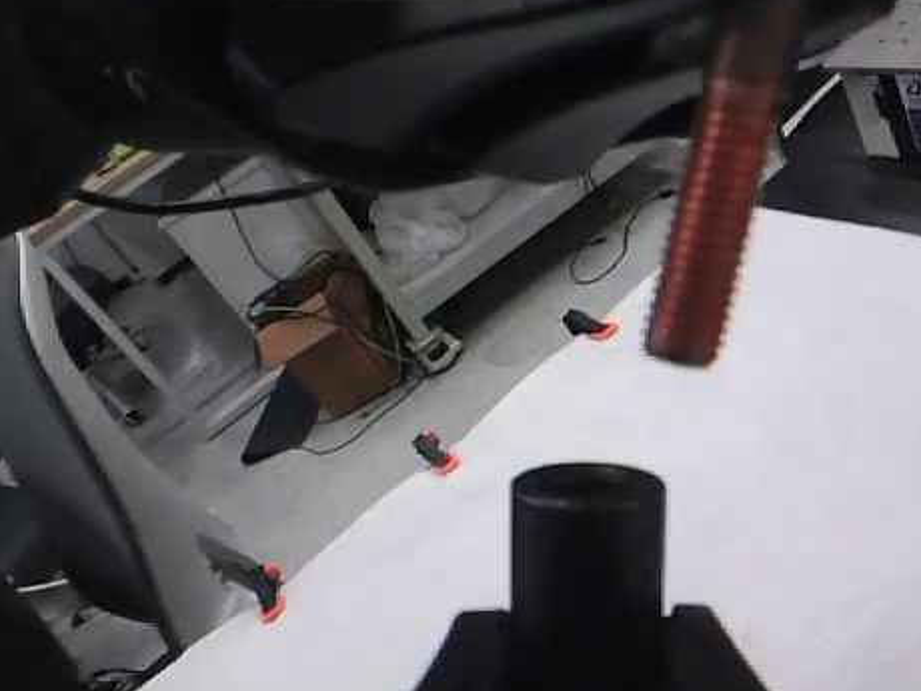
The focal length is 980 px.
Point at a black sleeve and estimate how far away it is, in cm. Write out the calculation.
Position in the image: (587, 583)
Endpoints: (511, 627), (662, 631)
Apparent size = √((662 − 511)² + (631 − 627)²) = 151 px
Physical size ≈ 1.7 cm
Depth = focal length × physical size / apparent size = 980 × 1.7 / 151 = 11.0 cm
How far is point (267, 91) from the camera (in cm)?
14.3
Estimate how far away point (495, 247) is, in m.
2.528
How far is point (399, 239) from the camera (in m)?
2.579
